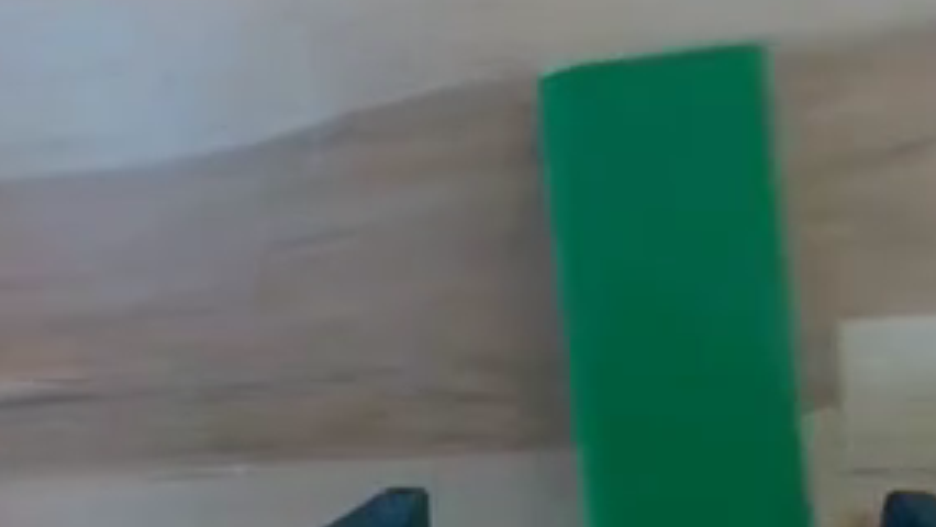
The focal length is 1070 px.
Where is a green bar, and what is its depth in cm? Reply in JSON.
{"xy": [667, 400], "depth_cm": 11.0}
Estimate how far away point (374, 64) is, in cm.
12.0
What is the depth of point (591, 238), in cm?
10.9
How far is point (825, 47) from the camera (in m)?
0.120
